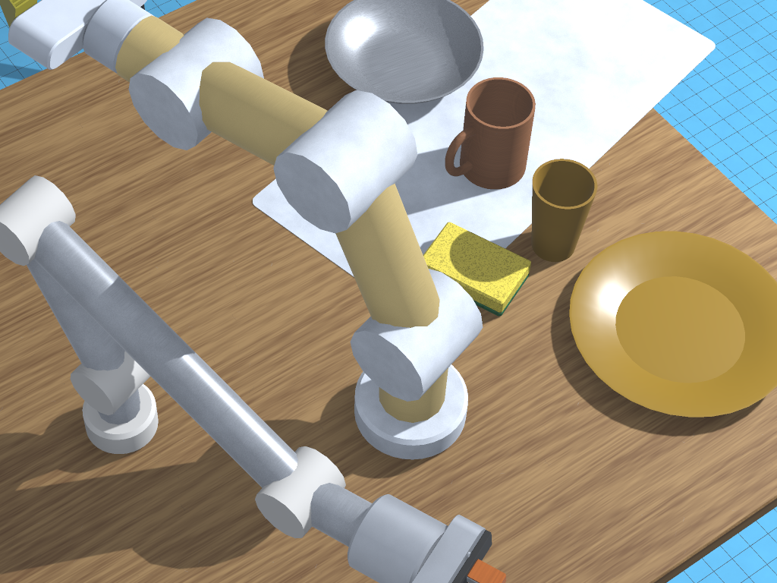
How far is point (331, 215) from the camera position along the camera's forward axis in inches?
55.99

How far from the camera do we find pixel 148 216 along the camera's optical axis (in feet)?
5.932

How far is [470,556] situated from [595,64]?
77.5 cm

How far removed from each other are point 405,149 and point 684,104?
173.0 centimetres

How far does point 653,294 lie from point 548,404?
0.601 feet

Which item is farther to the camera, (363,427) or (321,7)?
(321,7)

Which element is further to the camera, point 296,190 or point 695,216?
point 695,216

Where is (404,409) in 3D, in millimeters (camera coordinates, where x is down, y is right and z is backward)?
(115, 15, -1607)

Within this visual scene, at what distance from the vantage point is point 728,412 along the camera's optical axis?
1.663 meters

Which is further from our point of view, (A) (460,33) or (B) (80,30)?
(A) (460,33)

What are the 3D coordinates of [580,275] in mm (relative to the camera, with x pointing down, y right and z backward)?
(-17, 203, -1758)

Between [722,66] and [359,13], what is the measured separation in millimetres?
1335

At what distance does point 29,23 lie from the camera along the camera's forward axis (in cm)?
152.8

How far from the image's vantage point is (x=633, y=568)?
1.578 m

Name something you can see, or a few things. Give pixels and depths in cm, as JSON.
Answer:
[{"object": "plate", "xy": [678, 323], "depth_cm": 174.3}, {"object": "cup", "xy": [558, 221], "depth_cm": 172.2}]

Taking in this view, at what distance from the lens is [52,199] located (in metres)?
1.444

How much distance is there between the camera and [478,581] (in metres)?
1.386

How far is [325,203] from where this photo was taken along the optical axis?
141.5 cm
